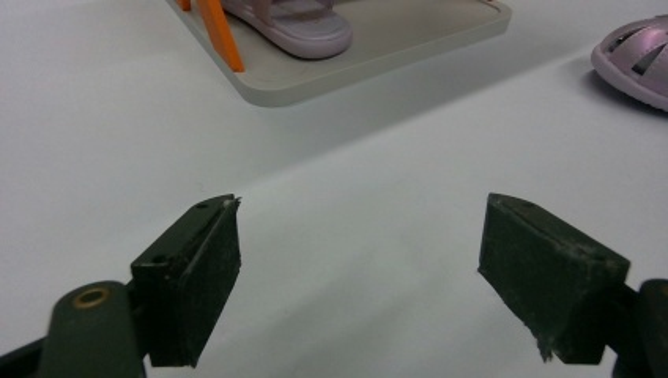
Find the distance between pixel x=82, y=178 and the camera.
0.165 metres
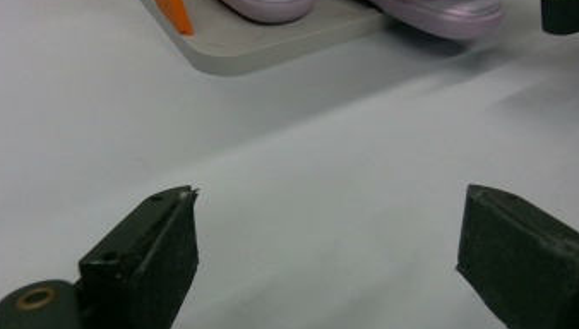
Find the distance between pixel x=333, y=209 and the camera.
0.149 metres
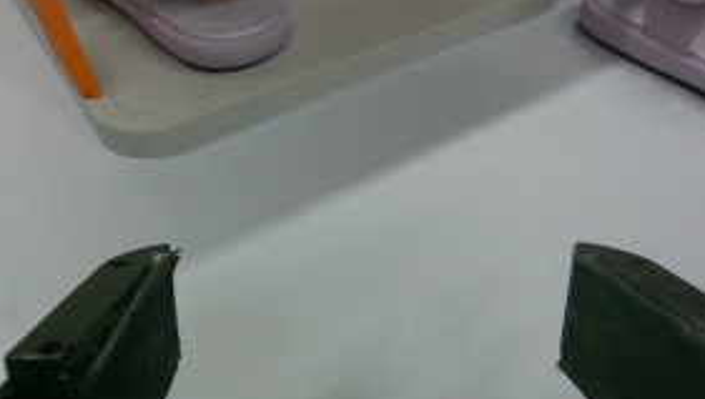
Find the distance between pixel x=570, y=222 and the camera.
0.182 metres
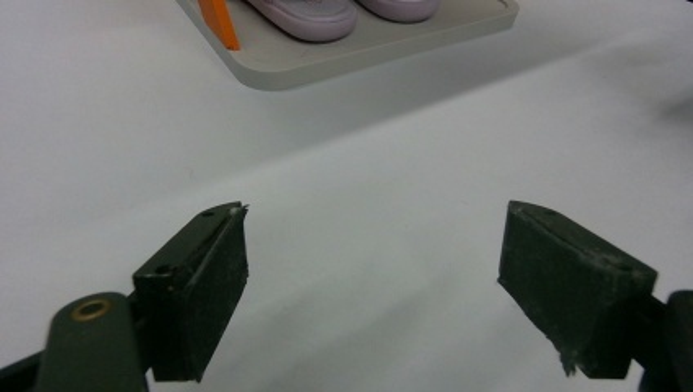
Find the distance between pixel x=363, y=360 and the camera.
0.114 metres
